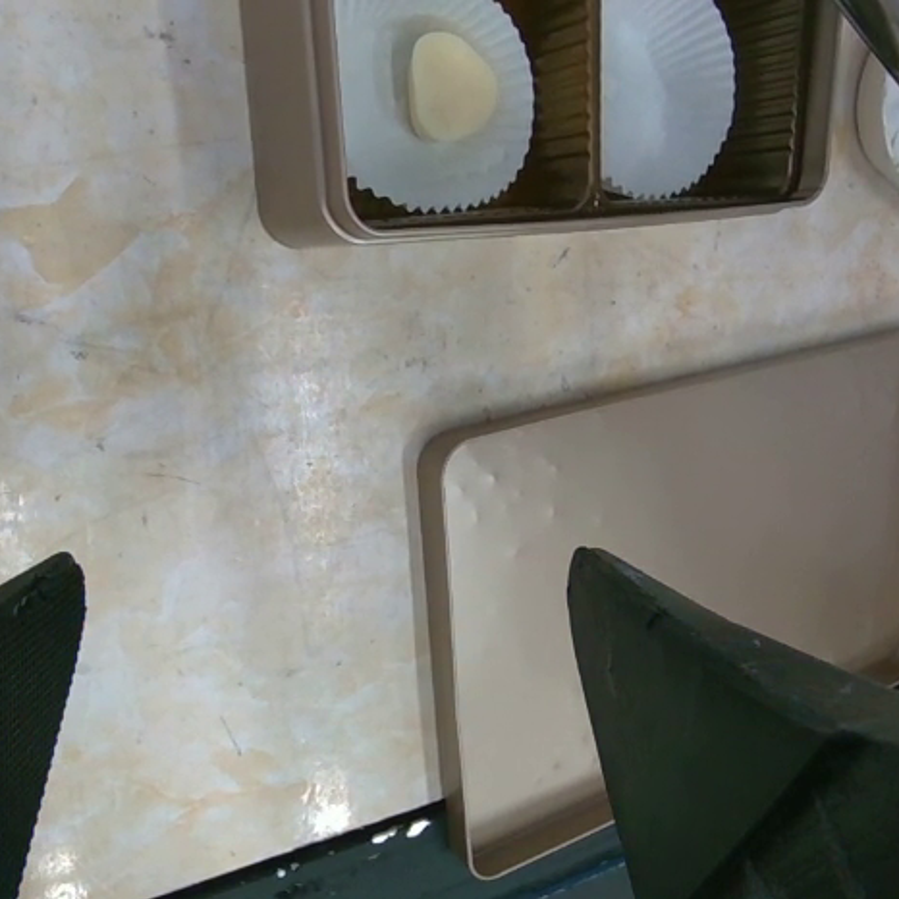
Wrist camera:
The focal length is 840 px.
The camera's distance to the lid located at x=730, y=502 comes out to 16 inches.
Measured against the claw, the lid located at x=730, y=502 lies right.
